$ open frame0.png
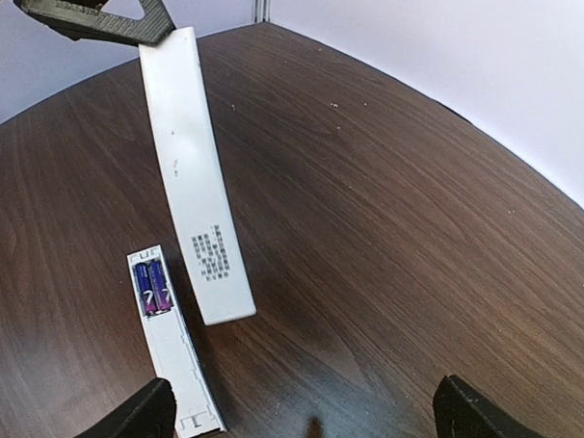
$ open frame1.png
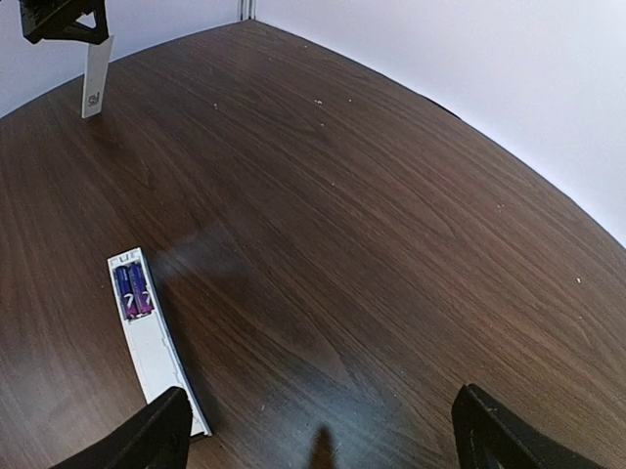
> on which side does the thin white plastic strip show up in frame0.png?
Left
